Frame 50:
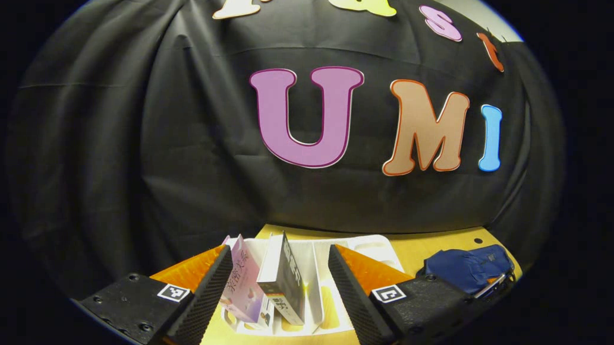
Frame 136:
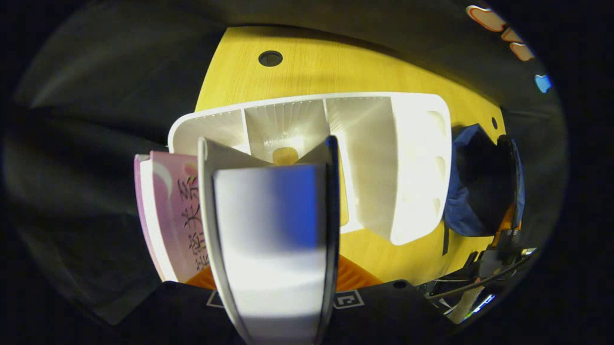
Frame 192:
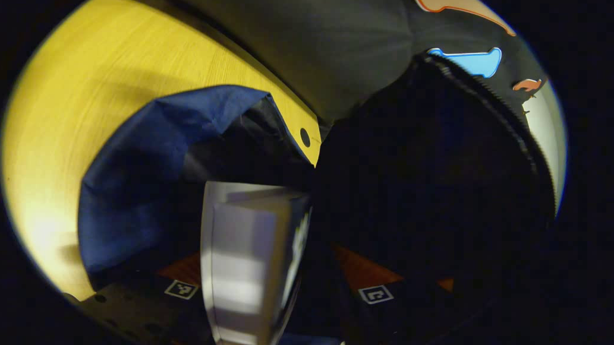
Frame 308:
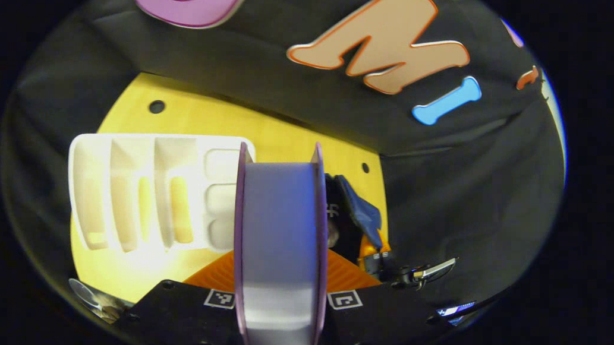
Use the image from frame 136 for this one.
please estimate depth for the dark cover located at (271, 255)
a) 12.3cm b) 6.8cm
b
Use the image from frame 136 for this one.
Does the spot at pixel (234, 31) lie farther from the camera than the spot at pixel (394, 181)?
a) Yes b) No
a
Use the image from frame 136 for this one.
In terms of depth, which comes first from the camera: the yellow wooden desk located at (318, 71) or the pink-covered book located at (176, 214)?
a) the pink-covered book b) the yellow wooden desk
a
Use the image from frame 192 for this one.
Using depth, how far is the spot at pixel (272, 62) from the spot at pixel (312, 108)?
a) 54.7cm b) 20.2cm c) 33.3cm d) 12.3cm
b
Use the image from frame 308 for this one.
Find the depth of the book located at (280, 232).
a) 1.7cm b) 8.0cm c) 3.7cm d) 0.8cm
b
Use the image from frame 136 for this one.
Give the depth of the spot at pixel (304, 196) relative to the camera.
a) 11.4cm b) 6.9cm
b
